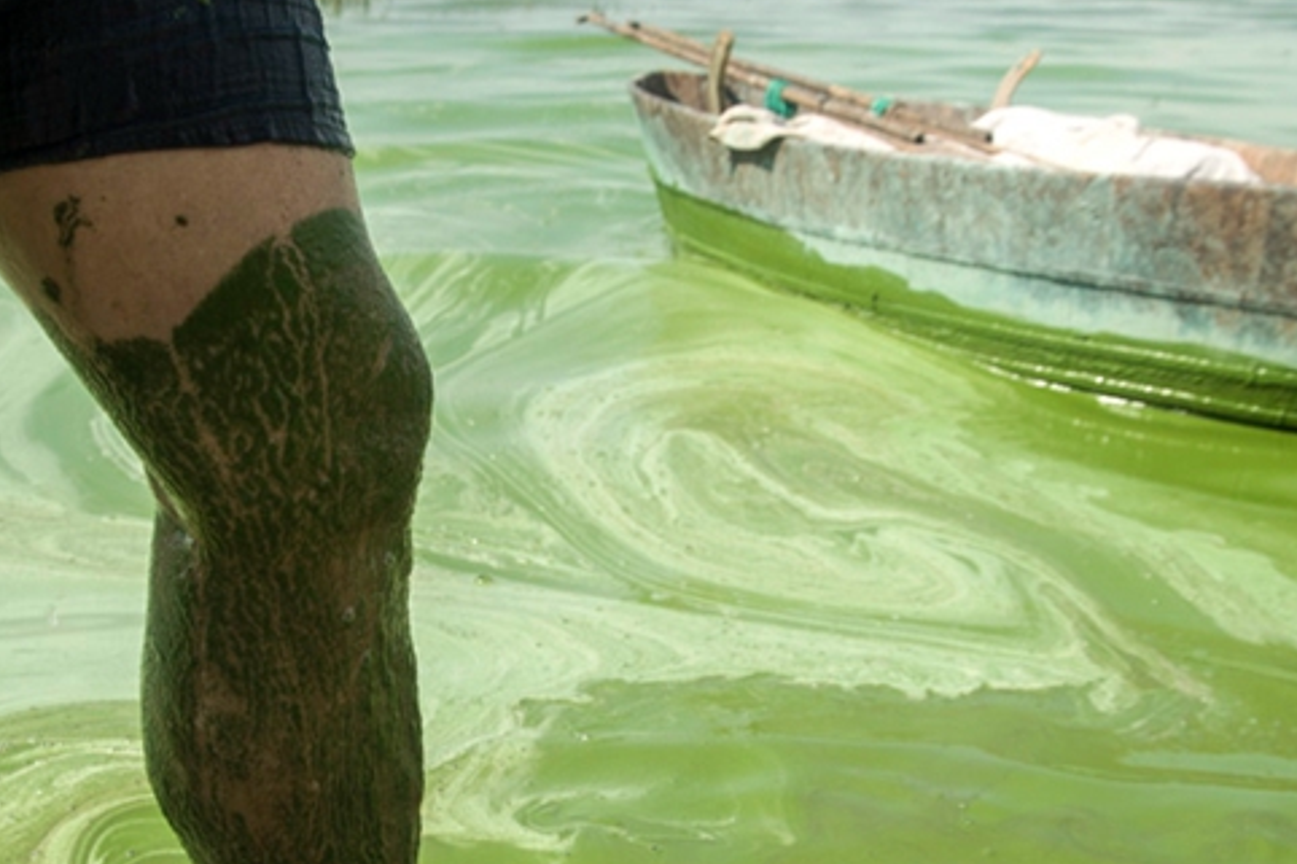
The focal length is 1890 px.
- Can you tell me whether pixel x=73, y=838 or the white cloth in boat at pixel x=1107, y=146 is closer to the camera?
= pixel x=73, y=838
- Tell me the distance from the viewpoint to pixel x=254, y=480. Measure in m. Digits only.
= 1.38
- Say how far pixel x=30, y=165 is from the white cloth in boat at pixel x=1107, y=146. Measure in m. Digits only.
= 3.94
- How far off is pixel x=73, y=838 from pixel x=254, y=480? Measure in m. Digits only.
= 1.14
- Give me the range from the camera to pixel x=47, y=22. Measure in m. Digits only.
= 1.31
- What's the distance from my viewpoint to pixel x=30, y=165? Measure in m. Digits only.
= 1.33
